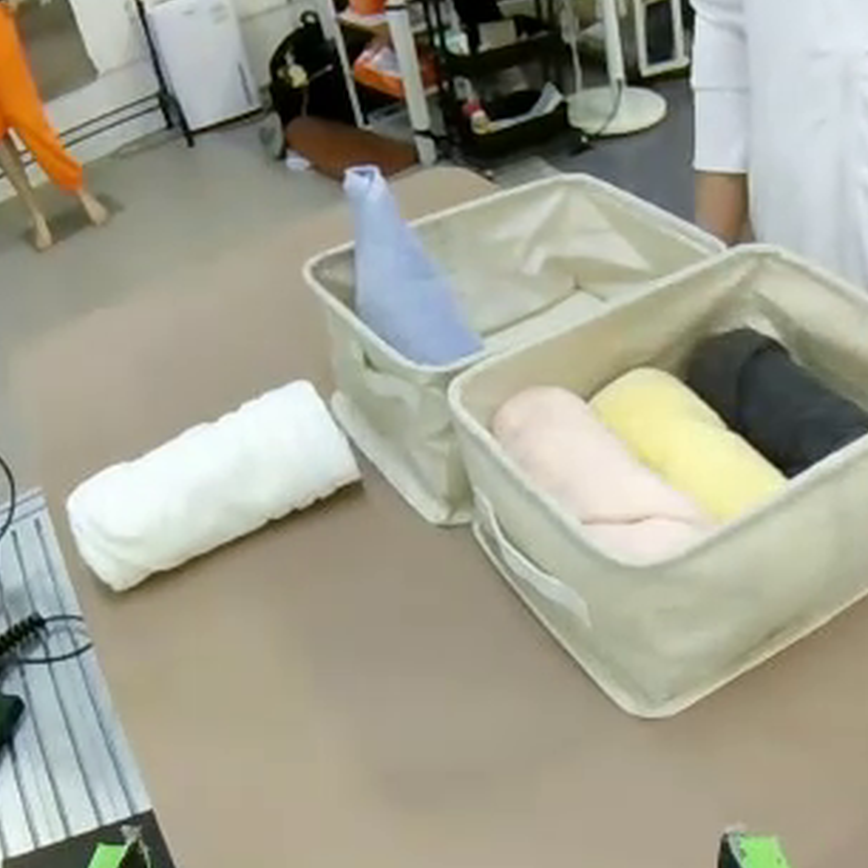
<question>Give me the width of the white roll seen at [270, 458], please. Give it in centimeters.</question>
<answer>Approximately 8.5 cm.</answer>
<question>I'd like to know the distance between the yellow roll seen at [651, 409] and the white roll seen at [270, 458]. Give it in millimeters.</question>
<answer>Close to 275 mm.</answer>
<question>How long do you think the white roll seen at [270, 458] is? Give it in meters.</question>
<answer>Somewhere around 0.212 m.</answer>
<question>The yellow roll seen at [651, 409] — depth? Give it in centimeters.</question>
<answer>About 66.5 cm from the camera.</answer>
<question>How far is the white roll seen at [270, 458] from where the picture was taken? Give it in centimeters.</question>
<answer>Roughly 74.3 cm from the viewpoint.</answer>
